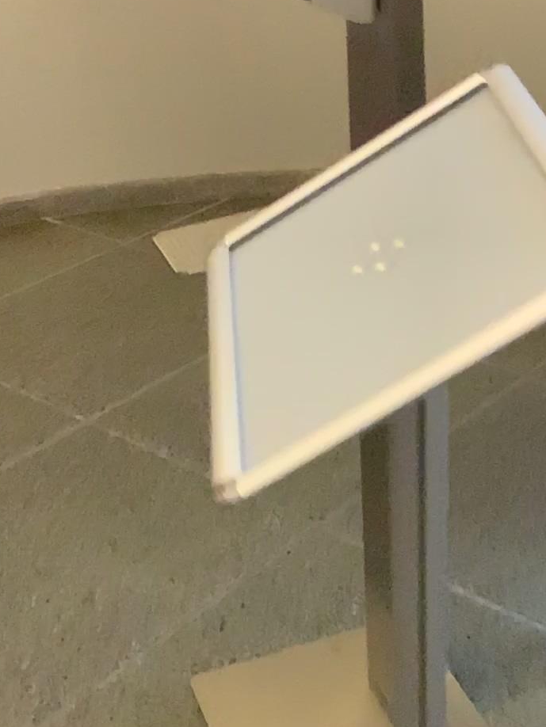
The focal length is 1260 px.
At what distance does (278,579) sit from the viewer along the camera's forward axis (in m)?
2.25

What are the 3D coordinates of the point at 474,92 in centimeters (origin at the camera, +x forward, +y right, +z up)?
(113, 18, 24)

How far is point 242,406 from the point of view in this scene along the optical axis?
0.95 metres

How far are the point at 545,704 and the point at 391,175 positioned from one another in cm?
109

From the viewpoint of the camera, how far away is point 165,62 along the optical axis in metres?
3.75

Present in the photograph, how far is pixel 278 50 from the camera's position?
3763mm

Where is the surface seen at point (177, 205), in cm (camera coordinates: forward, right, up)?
(388, -29, 47)

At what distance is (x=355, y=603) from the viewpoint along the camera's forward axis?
7.13 feet

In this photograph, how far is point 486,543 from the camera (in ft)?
7.48

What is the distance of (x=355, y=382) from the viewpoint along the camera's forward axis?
88cm

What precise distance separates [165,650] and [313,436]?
1.32 meters

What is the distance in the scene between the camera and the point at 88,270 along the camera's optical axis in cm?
353

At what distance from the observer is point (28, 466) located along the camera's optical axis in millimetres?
2642

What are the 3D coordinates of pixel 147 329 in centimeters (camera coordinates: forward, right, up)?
(317, -31, 8)
